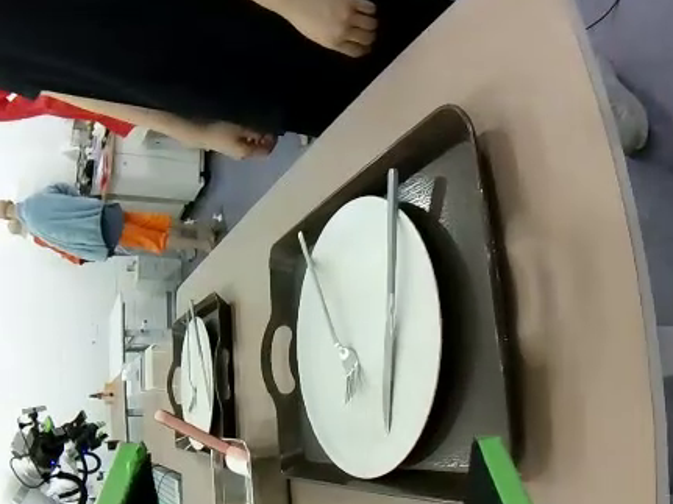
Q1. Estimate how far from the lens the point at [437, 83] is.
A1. 0.480 meters.

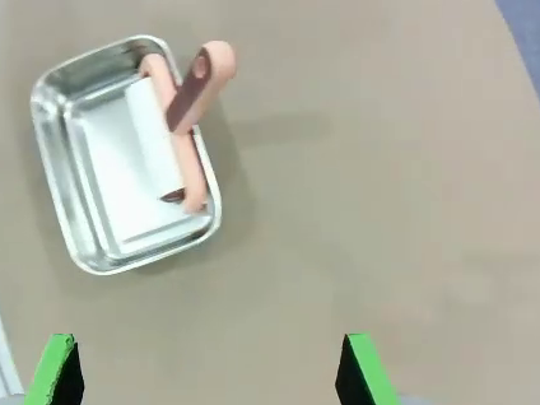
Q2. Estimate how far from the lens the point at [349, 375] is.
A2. 0.124 meters.

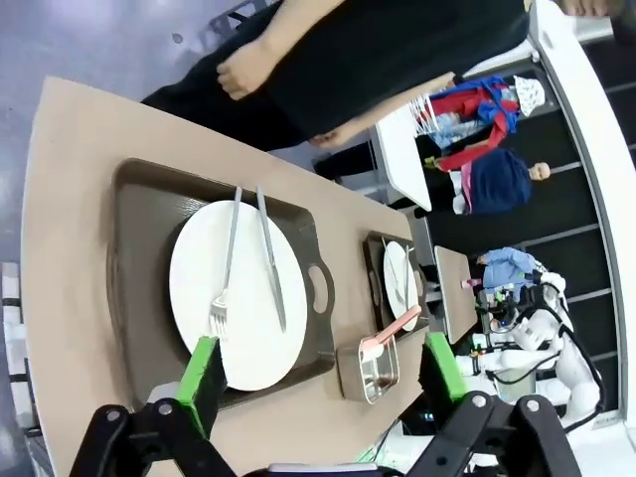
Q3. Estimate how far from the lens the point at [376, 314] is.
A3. 0.847 meters.

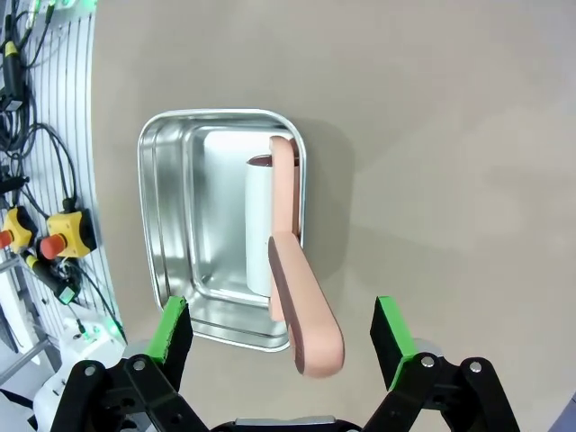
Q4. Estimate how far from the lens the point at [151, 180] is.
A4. 0.239 meters.

